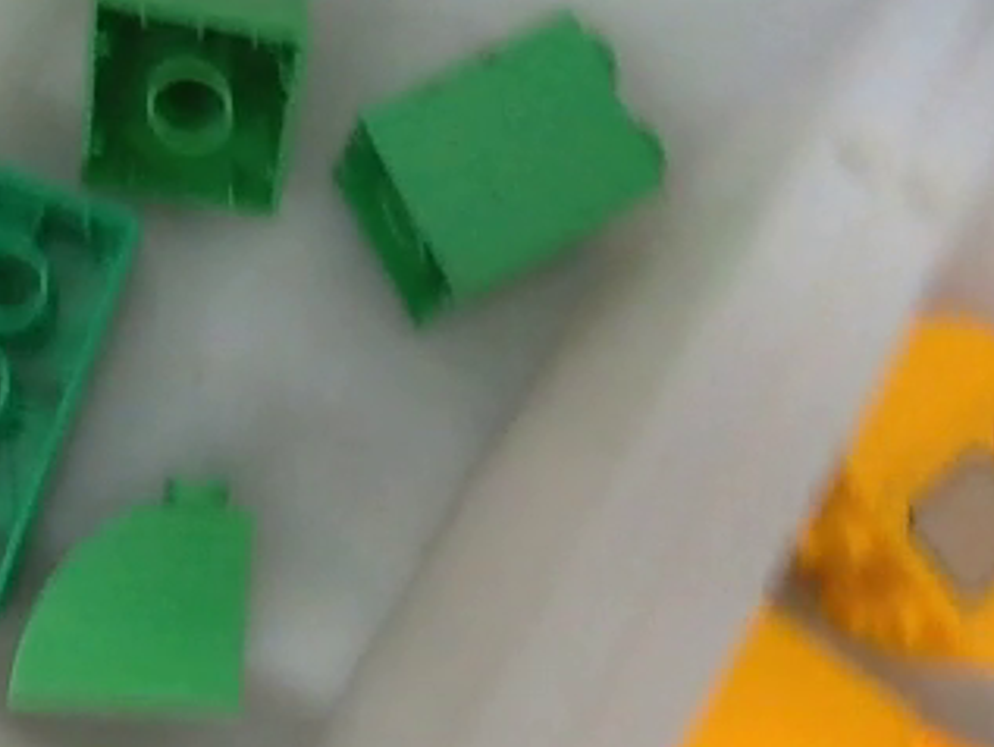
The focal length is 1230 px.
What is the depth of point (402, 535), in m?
0.21
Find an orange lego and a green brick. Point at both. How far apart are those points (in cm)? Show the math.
Orange lego: at (967, 538), depth ~ 19.4 cm
Green brick: at (202, 32), depth ~ 18.4 cm
Difference across the image ~ 14.2 cm
Depth difference = 19.4 - 18.4 = 1.0 cm
Distance = sqrt(difference across the image**2 + depth difference**2) = sqrt(14.2**2 + 1.0**2) = 14.2 cm
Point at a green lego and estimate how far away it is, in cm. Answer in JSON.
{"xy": [1, 287], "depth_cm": 17.9}
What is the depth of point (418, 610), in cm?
19.8
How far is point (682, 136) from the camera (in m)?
0.19
